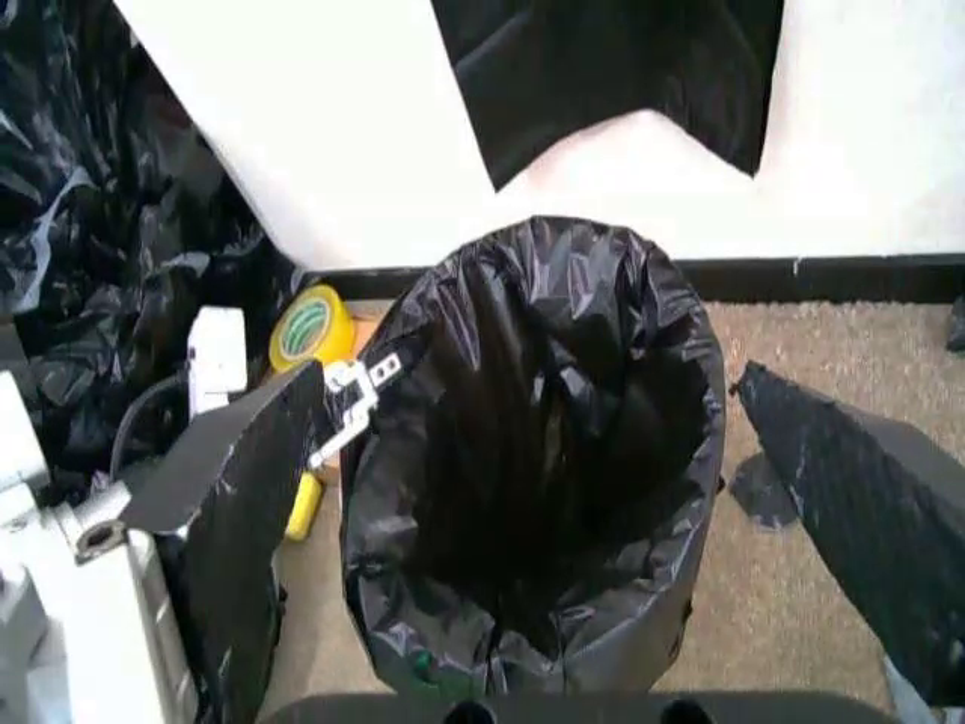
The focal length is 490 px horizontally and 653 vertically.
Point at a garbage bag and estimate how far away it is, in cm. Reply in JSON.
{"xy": [545, 71], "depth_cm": 46.4}
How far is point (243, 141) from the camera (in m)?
0.693
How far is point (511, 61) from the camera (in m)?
0.450
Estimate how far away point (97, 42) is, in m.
0.651
